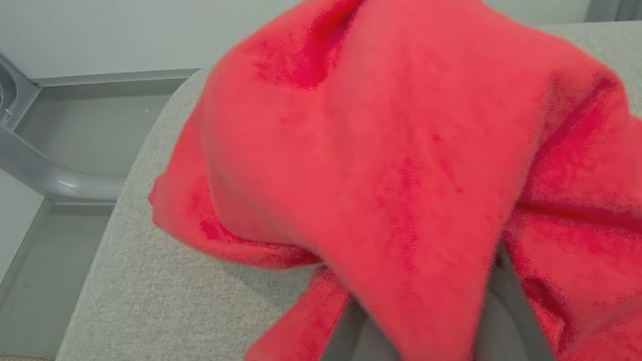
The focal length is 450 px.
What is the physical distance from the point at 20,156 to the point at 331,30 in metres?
0.702

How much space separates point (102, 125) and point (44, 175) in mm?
205

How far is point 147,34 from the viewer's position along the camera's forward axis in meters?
0.769

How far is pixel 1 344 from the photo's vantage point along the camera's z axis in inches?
27.50

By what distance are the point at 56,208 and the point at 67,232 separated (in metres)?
0.045

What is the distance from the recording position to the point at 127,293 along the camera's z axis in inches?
11.45

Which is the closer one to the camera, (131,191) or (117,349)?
(117,349)

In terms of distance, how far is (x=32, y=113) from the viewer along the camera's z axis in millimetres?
929

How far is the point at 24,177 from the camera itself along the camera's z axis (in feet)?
2.306

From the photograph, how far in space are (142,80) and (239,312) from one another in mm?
714

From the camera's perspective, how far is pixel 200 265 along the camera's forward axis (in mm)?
280

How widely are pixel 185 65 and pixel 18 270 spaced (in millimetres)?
387

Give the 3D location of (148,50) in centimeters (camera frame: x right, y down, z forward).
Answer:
(-27.4, -21.4, 80.1)

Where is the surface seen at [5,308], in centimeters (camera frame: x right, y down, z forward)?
(-44.6, 18.5, 74.0)

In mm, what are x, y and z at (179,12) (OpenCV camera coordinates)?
(-205, -252, 720)

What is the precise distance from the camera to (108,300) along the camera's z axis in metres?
0.293

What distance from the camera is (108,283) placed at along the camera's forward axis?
0.990ft

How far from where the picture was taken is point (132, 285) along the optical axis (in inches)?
11.51

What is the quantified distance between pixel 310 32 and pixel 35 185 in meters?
0.726
